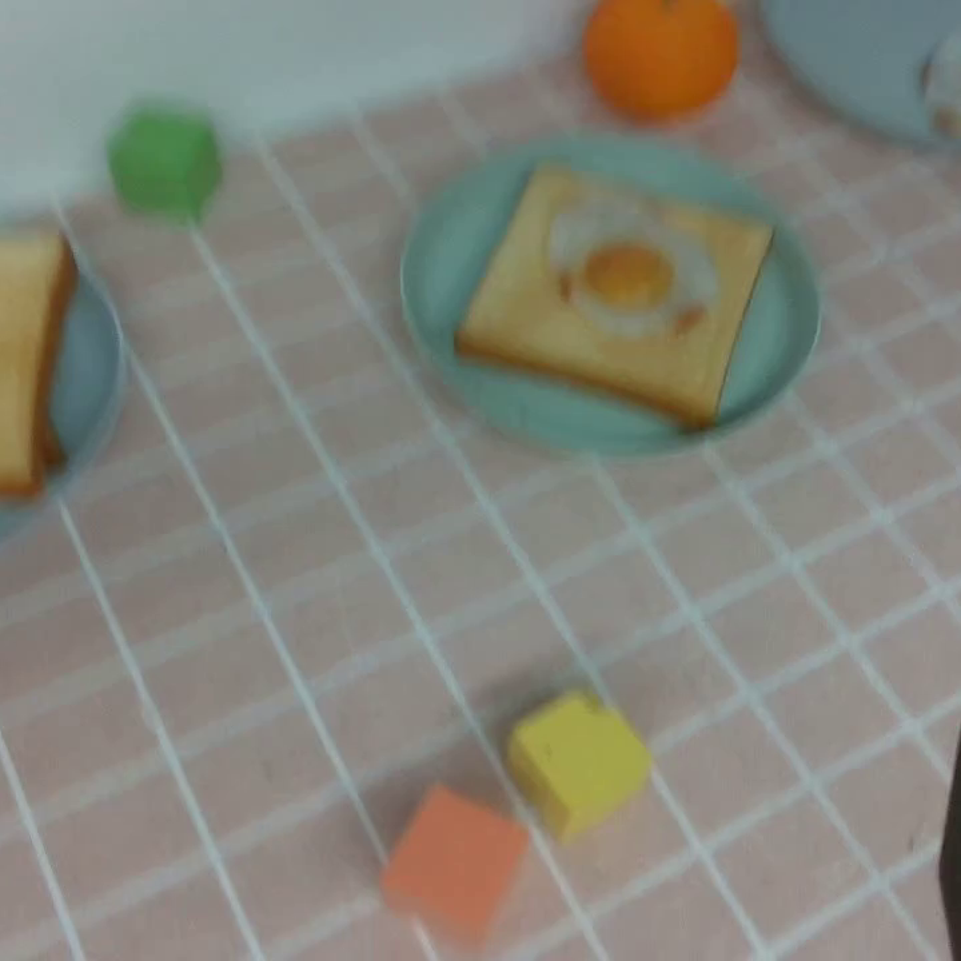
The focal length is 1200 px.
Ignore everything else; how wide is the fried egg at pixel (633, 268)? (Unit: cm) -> Approximately 8.2 cm
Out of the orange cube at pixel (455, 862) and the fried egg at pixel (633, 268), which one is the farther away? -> The fried egg
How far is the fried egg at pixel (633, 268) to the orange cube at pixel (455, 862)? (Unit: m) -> Approximately 0.276 m
